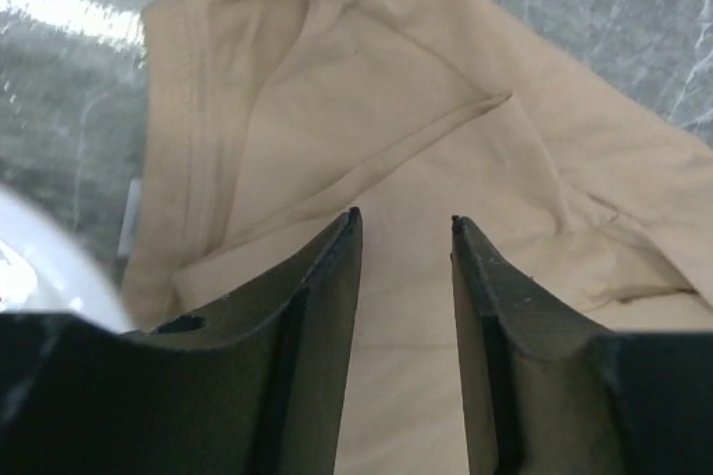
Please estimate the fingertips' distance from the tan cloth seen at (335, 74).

0.113 m

